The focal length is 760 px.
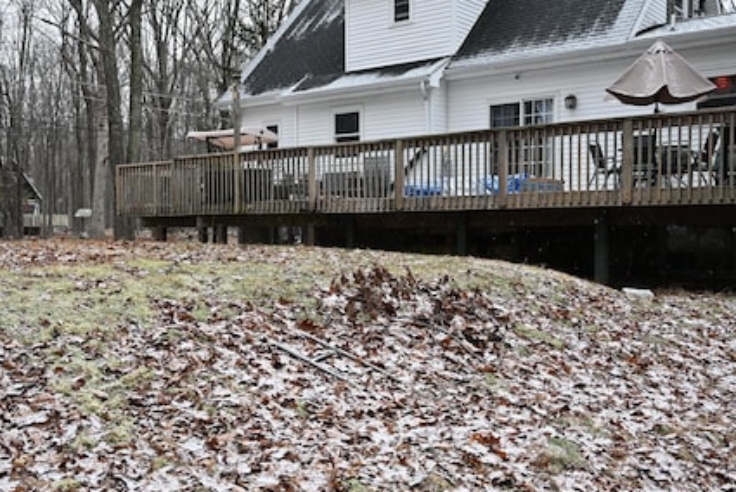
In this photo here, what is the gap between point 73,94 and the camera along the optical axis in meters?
31.7

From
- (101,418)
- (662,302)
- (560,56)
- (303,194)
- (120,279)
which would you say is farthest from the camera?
(560,56)

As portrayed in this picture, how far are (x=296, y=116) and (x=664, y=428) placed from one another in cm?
1595

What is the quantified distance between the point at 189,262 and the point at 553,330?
12.0 ft

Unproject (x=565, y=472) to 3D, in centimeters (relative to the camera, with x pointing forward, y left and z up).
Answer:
(444, -114, -131)

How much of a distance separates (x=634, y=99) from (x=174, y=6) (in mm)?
22342

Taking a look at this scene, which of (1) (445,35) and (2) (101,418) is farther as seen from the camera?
(1) (445,35)

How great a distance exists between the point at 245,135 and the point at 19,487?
569 inches

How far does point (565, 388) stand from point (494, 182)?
5.97m

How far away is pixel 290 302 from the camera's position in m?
6.52

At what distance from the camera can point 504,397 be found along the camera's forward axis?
540 cm

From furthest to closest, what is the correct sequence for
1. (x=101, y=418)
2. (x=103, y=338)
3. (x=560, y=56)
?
(x=560, y=56) > (x=103, y=338) > (x=101, y=418)

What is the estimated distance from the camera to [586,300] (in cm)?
838

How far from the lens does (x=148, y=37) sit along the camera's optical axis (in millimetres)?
31295

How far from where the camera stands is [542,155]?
10.8 metres

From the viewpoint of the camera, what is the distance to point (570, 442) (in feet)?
15.8

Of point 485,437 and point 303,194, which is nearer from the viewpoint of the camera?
point 485,437

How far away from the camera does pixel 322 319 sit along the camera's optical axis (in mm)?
6287

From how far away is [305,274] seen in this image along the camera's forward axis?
7411 mm

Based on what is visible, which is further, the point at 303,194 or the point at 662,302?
the point at 303,194

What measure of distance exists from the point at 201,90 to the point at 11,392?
26876 mm

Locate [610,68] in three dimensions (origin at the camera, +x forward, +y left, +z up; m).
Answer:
(15.52, -4.77, 3.50)

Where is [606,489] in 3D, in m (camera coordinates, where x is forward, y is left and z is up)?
(4.30, -1.33, -1.36)
